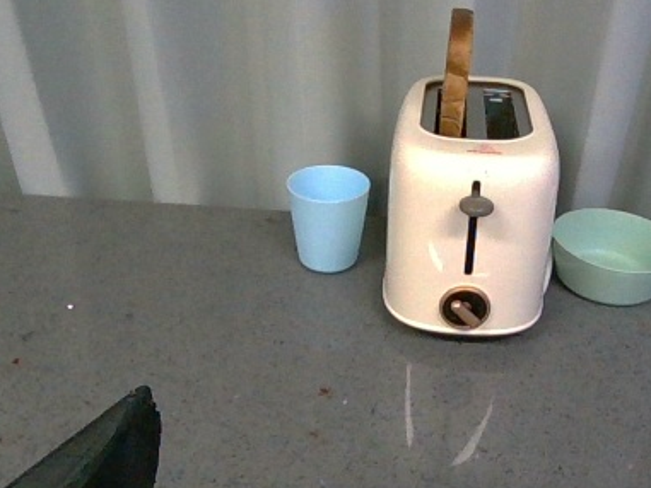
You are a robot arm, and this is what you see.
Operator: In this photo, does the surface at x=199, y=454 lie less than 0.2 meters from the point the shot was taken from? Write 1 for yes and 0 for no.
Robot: 0
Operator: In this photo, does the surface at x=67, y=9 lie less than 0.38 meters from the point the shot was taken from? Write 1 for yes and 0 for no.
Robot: 0
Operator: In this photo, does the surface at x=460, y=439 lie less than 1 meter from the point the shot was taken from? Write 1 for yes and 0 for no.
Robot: 1
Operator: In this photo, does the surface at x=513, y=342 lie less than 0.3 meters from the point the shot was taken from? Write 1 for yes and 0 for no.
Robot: 0
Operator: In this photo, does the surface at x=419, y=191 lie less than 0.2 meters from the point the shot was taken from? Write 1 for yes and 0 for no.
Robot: 0
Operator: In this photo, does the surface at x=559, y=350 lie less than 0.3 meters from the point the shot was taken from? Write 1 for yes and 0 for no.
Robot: 0
